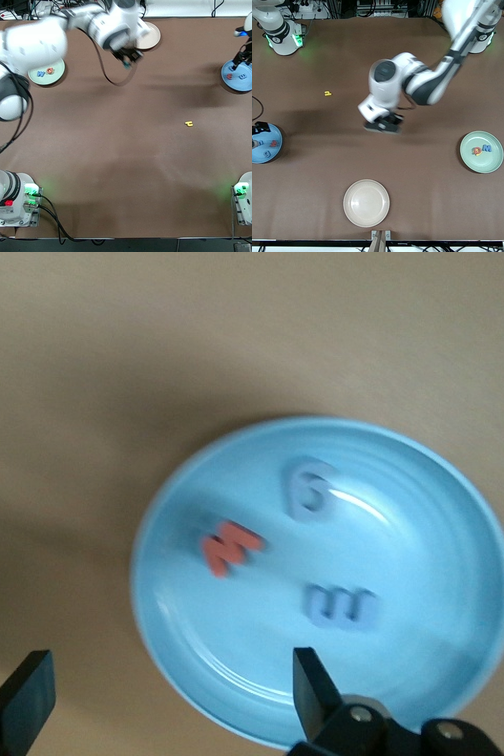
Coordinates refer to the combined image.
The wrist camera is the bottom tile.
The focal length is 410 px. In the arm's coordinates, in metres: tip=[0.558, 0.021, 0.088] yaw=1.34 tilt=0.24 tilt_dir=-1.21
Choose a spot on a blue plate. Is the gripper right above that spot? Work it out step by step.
Blue plate: pixel (460, 557)
Spot straight below the gripper: (208, 572)
Offset right in the image ≈ 0.134 m
Offset up in the image ≈ 0.018 m
Image right, in the arm's axes = (cos(yaw), sin(yaw)) = (cos(1.34), sin(1.34)) = (0.229, 0.973)
Image up, in the arm's axes = (-sin(yaw), cos(yaw)) = (-0.973, 0.229)
Move = offset right · image right + offset up · image up = 0.134 · (0.229, 0.973) + 0.018 · (-0.973, 0.229) = (0.013, 0.135) m
New position = tip + move = (0.558, 0.021) + (0.013, 0.135) = (0.571, 0.156) m
Distance to move = √(0.013² + 0.135²) = 0.136 m
Lined up (within 0.02 m)? 0.136 ≥ 0.02, so no
